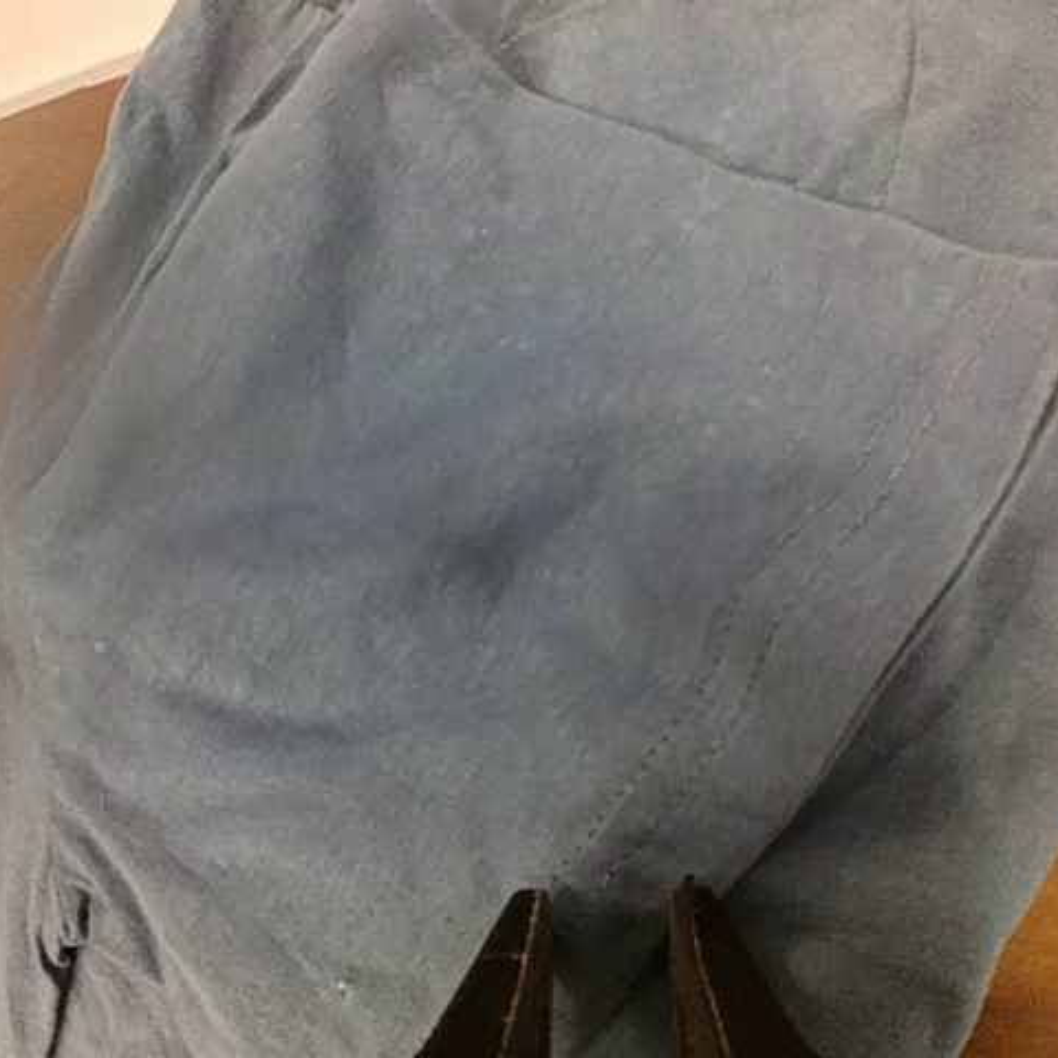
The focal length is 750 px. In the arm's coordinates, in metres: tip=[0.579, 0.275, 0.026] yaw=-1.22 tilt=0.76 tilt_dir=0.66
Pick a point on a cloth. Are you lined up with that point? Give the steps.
Cloth: at (571, 446)
Going straight down, the gripper lands at: (615, 921)
Gap right in the picture: about -0.006 m
Gap up in the picture: about 0.071 m
Picture right, in the arm's axes = (cos(yaw), sin(yaw)) = (cos(-1.22), sin(-1.22)) = (0.344, -0.939)
Picture up, in the arm's axes = (-sin(yaw), cos(yaw)) = (0.939, 0.344)
Move = gap right * picture right + gap up * picture up = -0.006 * (0.344, -0.939) + 0.071 * (0.939, 0.344) = (0.065, 0.030) m
Goal = tip + move = (0.579, 0.275) + (0.065, 0.030) = (0.644, 0.305) m
Length of the move = sqrt(0.065^2 + 0.030^2) = 0.072 m
Lined up (within 0.02 m)? 0.072 >= 0.02, so no
